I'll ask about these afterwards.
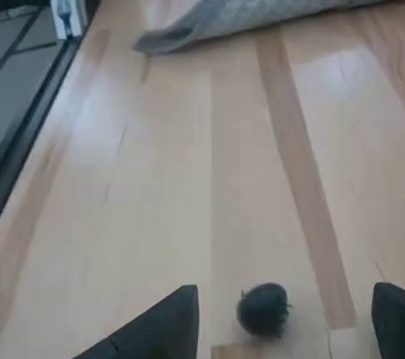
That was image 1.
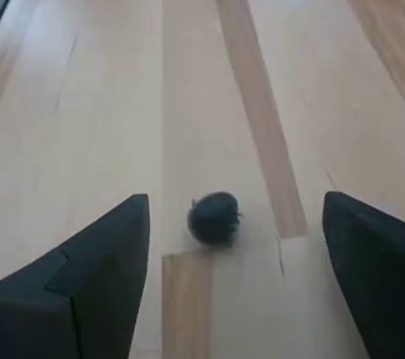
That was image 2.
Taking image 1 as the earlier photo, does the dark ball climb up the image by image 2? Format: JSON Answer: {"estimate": "yes"}
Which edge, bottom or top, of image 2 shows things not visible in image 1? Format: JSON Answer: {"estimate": "bottom"}
